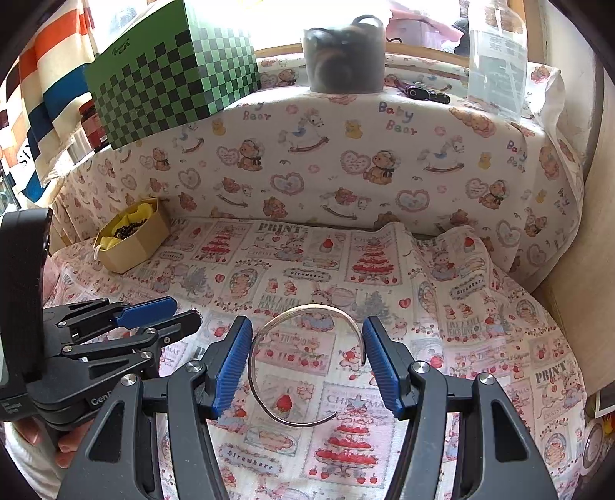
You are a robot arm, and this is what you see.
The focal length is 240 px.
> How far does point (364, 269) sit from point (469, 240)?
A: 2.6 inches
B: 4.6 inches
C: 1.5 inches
B
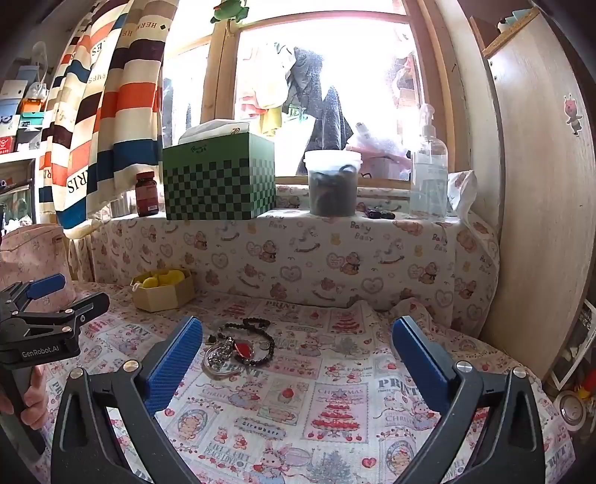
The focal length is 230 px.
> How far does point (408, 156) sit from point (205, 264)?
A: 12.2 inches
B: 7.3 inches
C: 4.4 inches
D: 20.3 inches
D
